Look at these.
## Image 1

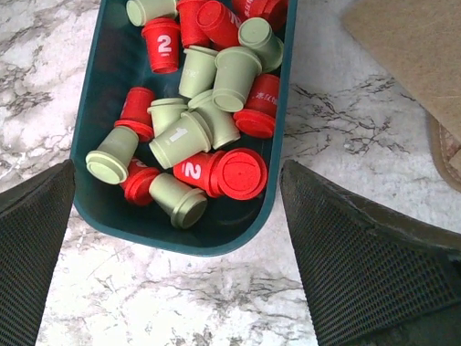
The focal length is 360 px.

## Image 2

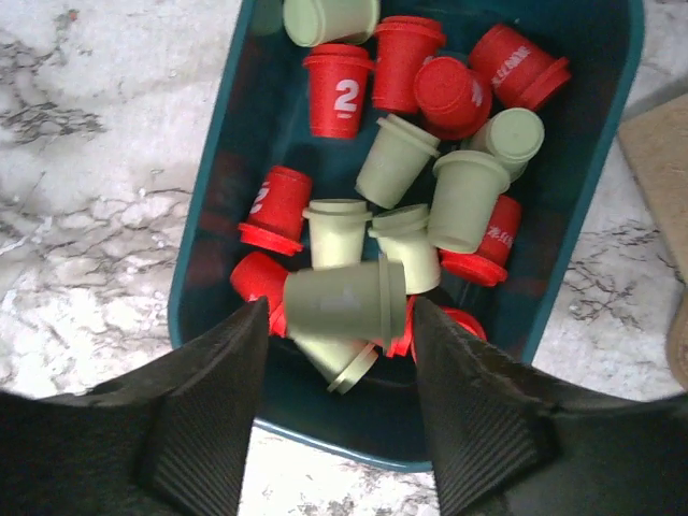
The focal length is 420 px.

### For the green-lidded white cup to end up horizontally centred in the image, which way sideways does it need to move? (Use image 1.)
Right.

